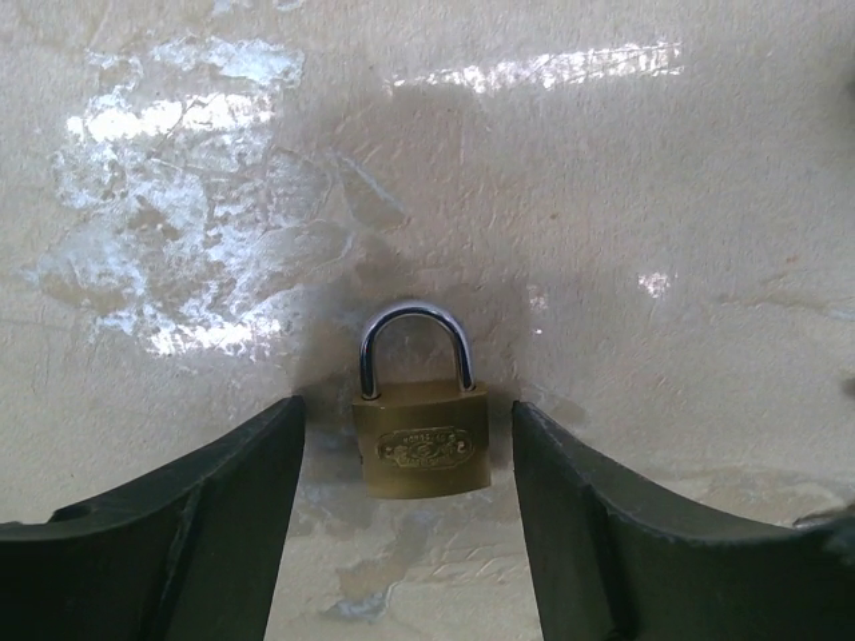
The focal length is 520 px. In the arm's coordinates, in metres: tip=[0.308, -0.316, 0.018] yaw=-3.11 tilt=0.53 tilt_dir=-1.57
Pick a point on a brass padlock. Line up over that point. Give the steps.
Brass padlock: pixel (422, 433)
Spot straight below the gripper: (407, 410)
Error right in the image ≈ 0.004 m
Error up in the image ≈ -0.002 m
Image right, in the arm's axes = (cos(yaw), sin(yaw)) = (cos(-3.11), sin(-3.11)) = (-1.000, -0.032)
Image up, in the arm's axes = (-sin(yaw), cos(yaw)) = (0.032, -1.000)
Move = error right × image right + error up × image up = 0.004 × (-1.000, -0.032) + (-0.002) × (0.032, -1.000) = (-0.004, 0.002) m
Goal = tip + move = (0.308, -0.316) + (-0.004, 0.002) = (0.304, -0.314) m
Distance to move = √((-0.004)² + 0.002²) = 0.004 m
Lined up to begin with (within 0.02 m)? 0.004 < 0.02, so yes
